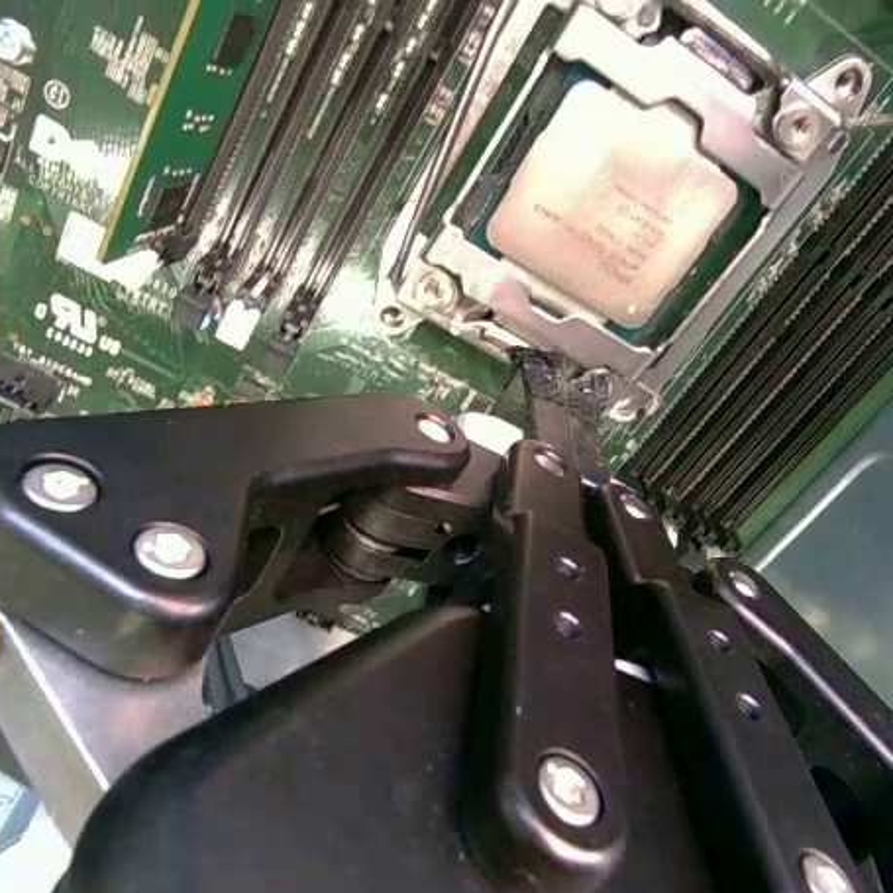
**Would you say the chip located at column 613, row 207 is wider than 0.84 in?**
yes

